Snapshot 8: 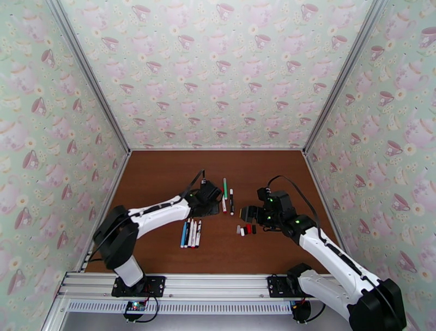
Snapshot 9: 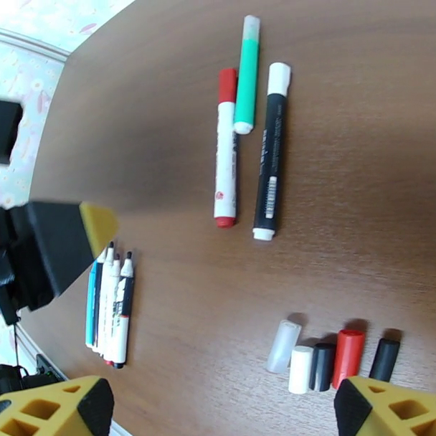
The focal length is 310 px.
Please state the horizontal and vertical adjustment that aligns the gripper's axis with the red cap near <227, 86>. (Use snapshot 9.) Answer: left: 0.5 cm, up: 9.5 cm
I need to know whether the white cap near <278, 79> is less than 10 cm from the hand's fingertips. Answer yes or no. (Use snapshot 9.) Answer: no
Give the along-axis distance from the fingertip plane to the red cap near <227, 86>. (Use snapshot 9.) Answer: about 21.7 cm
